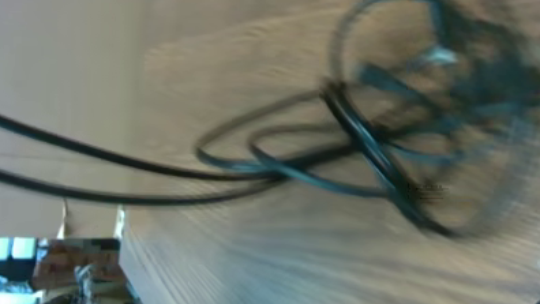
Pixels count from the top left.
**Question:** For this photo, is the spot at pixel (499, 274) or the spot at pixel (138, 134) closer to the camera? Tell me briefly.
**Answer:** That would be the spot at pixel (499, 274).

**Question:** What's the range from the camera to the spot at pixel (47, 228)? Tell me briefly.
**Answer:** About 88.3 cm from the camera.

**Question:** Roughly how far is the spot at pixel (194, 150) from the spot at pixel (134, 158) in the actual scene? Tell me briefly.
**Answer:** Close to 31.0 cm.

